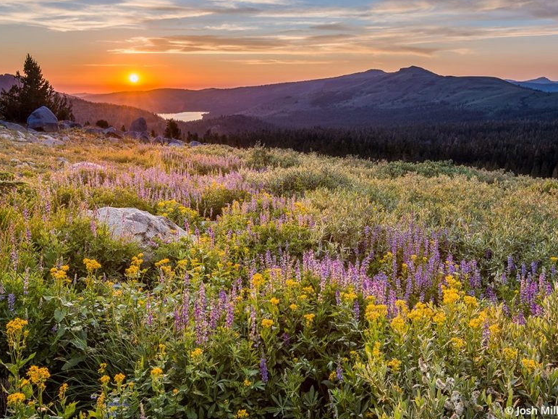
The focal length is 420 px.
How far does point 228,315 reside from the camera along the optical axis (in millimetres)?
4012

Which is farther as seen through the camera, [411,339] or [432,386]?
[411,339]

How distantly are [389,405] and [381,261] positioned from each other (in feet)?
12.1

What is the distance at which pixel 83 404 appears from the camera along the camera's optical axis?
3.83 metres

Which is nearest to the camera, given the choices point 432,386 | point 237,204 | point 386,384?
point 432,386

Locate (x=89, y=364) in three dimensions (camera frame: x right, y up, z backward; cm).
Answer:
(-181, -148, -404)

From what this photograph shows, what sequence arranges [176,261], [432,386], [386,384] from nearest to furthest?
[432,386]
[386,384]
[176,261]

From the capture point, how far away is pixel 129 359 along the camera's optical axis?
12.9 feet

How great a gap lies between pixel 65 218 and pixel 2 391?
358 cm

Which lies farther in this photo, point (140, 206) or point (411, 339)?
point (140, 206)

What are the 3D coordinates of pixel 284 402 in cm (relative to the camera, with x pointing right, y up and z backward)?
(5, -162, -353)

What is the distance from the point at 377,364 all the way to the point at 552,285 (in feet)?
15.8

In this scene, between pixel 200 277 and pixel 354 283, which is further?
pixel 200 277

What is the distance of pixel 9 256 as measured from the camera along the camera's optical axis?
5.07 m

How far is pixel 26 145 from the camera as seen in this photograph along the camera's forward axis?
72.6 feet

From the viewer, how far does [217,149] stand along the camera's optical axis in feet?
96.2

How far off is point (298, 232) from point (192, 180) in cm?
595

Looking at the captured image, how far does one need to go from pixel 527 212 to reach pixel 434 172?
56.4ft

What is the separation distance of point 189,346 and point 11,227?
11.0 ft

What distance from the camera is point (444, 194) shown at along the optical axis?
13.5 meters

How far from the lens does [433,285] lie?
236 inches

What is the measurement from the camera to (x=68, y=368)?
3.83 metres

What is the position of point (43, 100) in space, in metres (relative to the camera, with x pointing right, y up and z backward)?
(-22.47, 10.37, -40.38)
